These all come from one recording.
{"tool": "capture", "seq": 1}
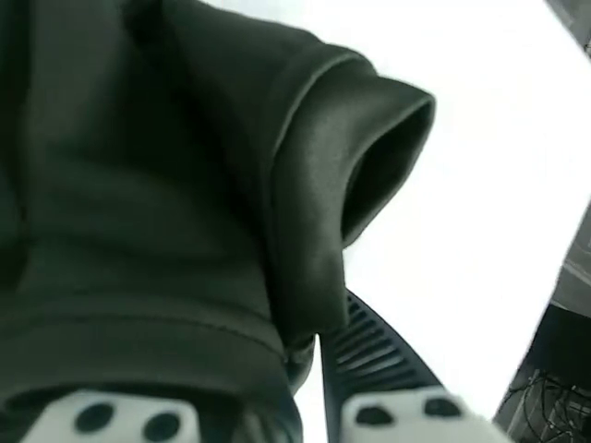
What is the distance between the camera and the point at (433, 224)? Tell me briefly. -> 293 mm from the camera.
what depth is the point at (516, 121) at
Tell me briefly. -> 313 mm, roughly.
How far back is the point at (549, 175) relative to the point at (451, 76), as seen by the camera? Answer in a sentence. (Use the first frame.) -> I'd say 53 mm.
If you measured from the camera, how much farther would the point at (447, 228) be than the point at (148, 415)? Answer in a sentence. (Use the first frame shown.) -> The point at (447, 228) is 227 mm farther back.
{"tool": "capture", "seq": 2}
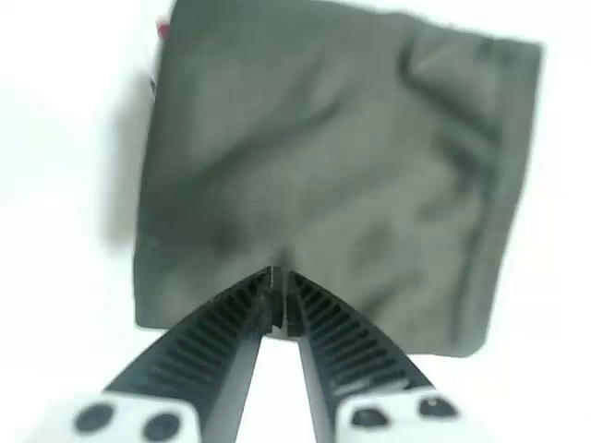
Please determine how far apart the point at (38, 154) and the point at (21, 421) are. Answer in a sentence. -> The distance is about 150 mm.
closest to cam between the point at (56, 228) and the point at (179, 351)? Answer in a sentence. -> The point at (179, 351) is closer to the camera.
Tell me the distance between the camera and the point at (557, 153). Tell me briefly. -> Roughly 275 mm.
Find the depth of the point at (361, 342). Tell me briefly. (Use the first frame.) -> Depth: 101 mm.
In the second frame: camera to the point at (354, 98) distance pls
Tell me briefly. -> 215 mm.
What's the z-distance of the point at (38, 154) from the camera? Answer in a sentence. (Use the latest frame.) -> I'd estimate 229 mm.
